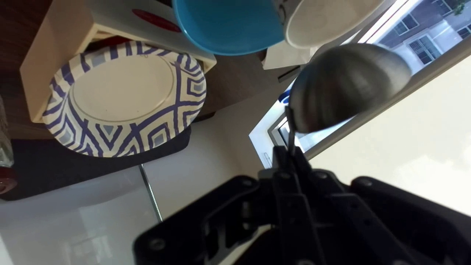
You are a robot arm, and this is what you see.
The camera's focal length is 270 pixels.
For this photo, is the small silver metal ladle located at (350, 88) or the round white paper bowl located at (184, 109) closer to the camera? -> the small silver metal ladle
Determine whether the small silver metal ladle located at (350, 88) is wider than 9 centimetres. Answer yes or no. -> no
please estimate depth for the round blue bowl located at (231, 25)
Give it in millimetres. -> roughly 279 millimetres
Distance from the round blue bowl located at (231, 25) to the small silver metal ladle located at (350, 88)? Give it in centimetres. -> roughly 18.5 centimetres
